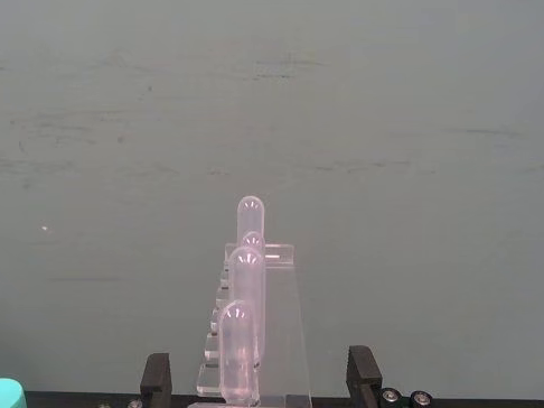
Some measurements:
- Find the distance between the long test tubes located at 234,346 and the camera.
- About 15.7 cm from the camera.
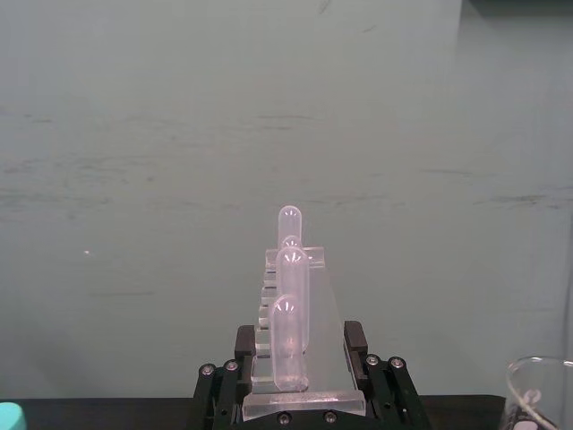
- Find the distance between the spot at 359,45 and the camera.
- About 53.4 cm from the camera.
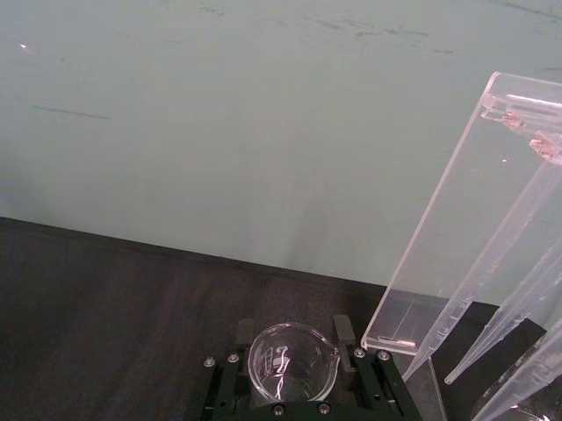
- Find the distance between the spot at 235,249 and the camera.
- About 68.9 cm from the camera.
